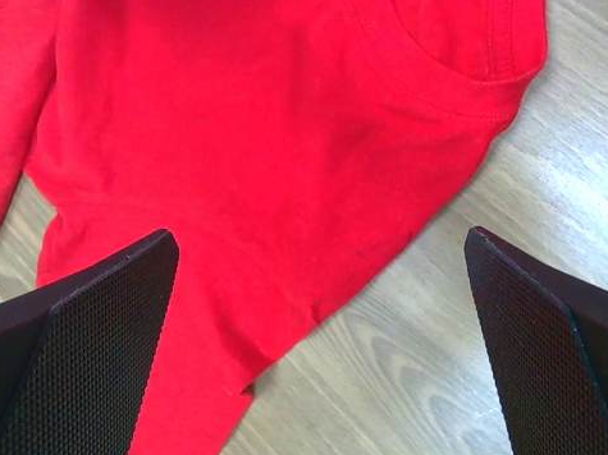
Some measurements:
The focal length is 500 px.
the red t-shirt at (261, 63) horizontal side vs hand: Left.
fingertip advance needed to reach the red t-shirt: 0.155 meters.
